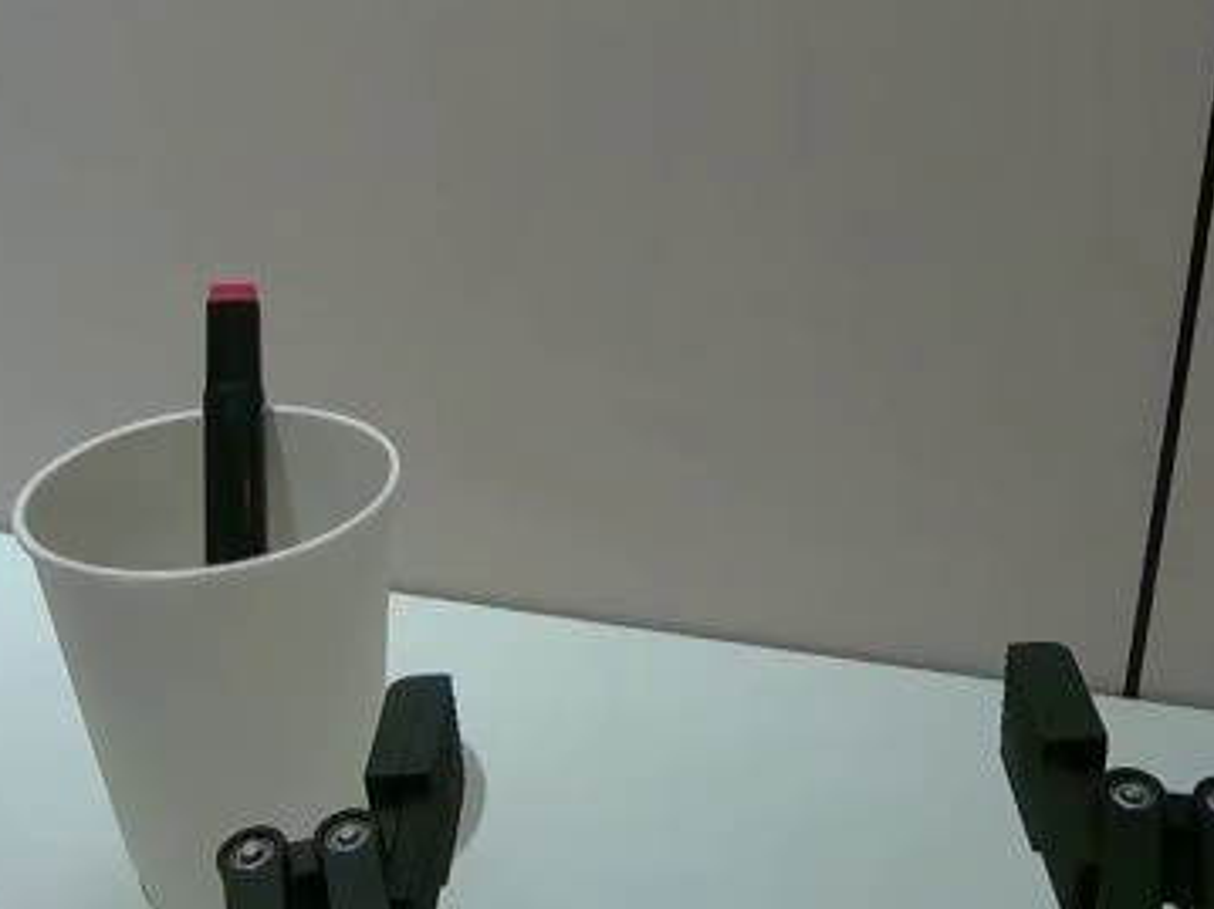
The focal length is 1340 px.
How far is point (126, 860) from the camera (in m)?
0.369
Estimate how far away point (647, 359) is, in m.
0.440
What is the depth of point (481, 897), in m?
0.357
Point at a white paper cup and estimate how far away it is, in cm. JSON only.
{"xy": [228, 680], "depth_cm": 29.7}
